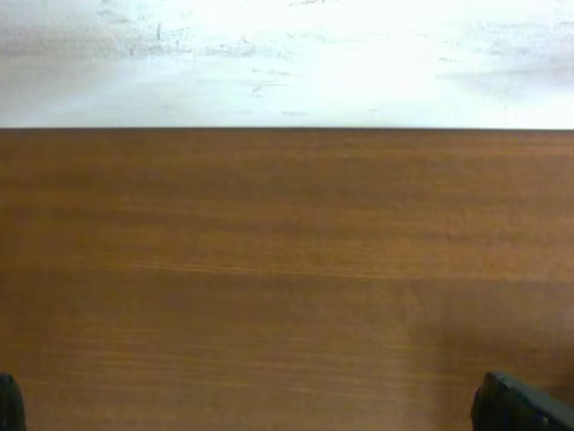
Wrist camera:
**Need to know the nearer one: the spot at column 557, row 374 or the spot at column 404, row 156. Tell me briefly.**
Closer: the spot at column 557, row 374

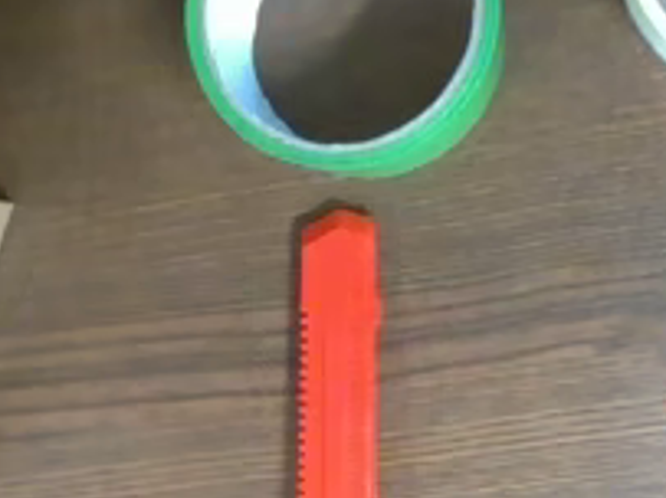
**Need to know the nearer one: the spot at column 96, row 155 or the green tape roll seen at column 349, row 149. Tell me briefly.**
Closer: the green tape roll seen at column 349, row 149

